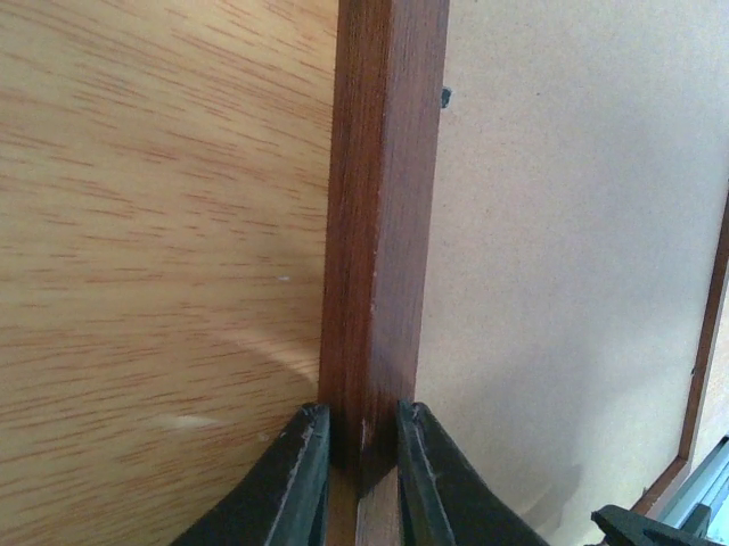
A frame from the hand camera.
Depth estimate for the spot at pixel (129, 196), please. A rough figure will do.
7 cm.

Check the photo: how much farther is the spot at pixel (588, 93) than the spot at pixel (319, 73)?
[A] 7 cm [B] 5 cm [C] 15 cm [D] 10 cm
[A] 7 cm

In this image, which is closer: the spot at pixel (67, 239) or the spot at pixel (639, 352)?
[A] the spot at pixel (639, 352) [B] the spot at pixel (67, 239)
[B] the spot at pixel (67, 239)

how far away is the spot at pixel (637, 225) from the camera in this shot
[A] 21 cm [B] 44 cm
[A] 21 cm

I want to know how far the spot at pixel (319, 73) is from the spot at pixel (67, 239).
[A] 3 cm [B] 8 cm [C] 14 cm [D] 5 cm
[D] 5 cm

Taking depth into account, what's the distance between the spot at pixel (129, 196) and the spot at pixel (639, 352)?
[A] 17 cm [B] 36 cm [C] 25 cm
[C] 25 cm

